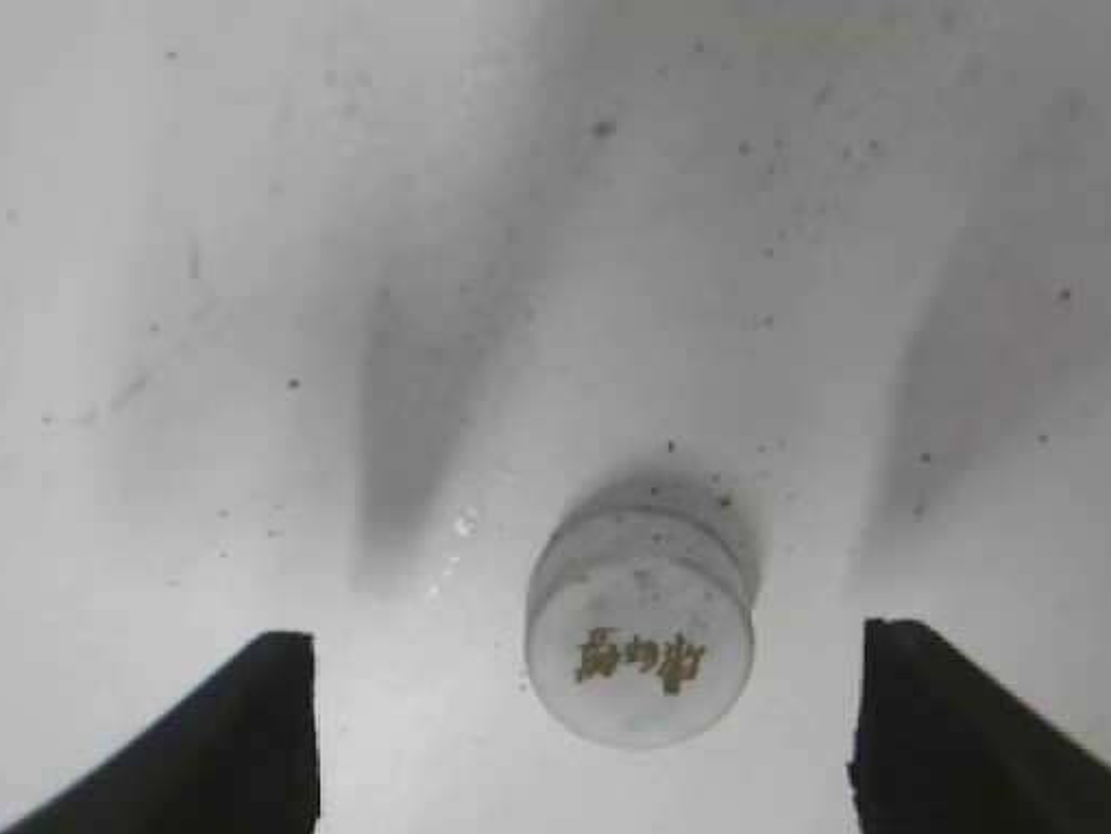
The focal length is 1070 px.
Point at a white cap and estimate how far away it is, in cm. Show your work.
Position in the image: (639, 632)
Edge pixels: (640, 510), (640, 747)
Size in pixels = 747 - 510 = 237 px
Real size ≈ 3.0 cm
Distance = focal length × real size / size in pixels = 1070 × 3.0 / 237 = 13.5 cm
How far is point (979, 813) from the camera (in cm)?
8.9
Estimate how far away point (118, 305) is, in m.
0.127
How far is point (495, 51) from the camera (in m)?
0.115
